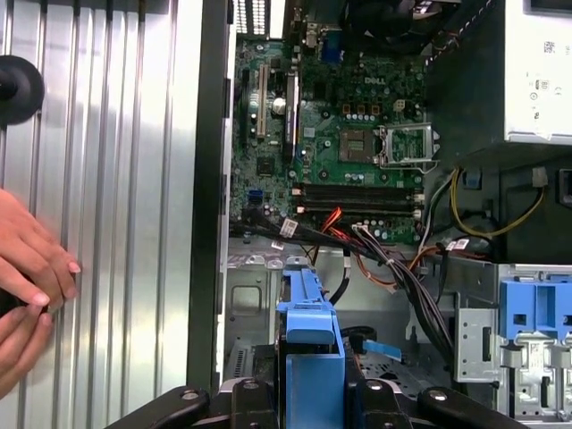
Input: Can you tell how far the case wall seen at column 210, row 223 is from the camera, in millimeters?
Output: 267
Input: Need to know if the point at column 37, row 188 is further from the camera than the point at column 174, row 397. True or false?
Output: True
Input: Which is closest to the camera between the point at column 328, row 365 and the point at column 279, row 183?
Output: point at column 328, row 365
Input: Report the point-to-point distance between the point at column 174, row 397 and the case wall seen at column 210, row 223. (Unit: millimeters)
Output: 173
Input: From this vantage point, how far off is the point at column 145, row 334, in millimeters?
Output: 430
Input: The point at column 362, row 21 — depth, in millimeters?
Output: 346
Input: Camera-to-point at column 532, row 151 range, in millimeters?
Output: 335
